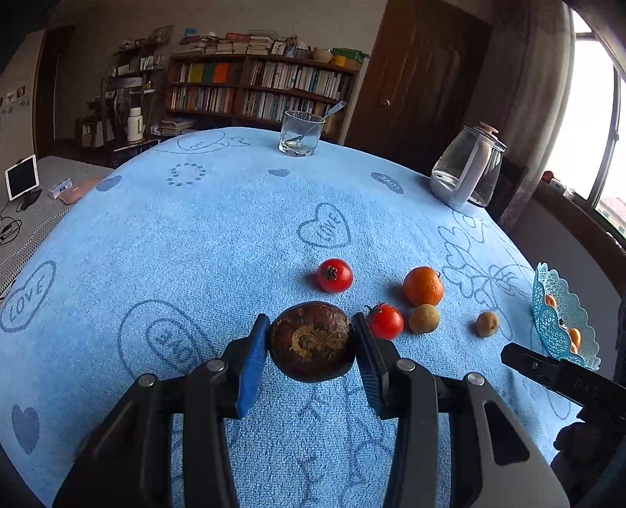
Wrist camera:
**Question:** the red fruit @ x=333, y=276 how wide
**Answer:** Around 2.8 cm across.

